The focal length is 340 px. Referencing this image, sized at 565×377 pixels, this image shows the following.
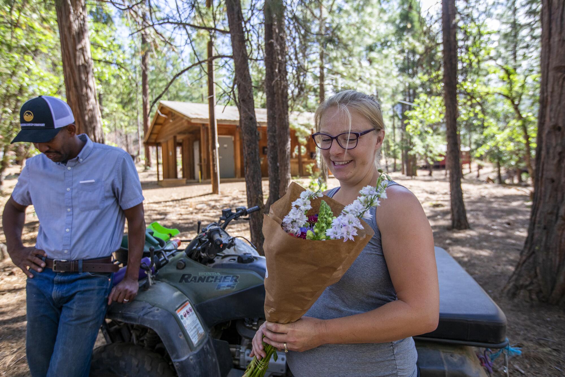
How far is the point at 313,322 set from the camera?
1.20 meters

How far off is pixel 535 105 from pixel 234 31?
14592 mm

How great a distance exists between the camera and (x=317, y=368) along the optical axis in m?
1.31

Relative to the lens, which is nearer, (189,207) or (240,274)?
(240,274)

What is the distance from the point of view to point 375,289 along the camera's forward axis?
48.8 inches

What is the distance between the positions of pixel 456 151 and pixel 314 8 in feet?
15.1

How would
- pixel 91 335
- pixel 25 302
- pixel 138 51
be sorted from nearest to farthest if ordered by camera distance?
pixel 91 335
pixel 25 302
pixel 138 51

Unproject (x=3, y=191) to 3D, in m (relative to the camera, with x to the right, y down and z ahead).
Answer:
(-9.84, 0.10, 12.09)

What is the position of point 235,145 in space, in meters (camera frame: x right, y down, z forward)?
(-2.50, -2.28, 18.31)

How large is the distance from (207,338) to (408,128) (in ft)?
60.7

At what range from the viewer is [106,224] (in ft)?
7.21

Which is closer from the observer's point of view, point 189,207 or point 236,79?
point 236,79

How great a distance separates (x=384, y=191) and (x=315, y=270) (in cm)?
32

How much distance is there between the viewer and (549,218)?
12.1ft

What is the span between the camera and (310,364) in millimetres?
1330

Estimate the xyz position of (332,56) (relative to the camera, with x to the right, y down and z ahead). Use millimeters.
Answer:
(1504, -3987, 10328)

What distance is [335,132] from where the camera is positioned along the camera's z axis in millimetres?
1331

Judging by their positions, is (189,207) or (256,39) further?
(189,207)

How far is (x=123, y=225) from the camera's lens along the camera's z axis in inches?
92.1

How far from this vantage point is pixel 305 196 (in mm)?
1194

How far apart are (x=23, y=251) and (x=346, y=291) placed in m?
2.12

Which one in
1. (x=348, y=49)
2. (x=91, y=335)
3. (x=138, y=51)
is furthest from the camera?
(x=348, y=49)

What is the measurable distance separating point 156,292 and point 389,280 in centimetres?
155
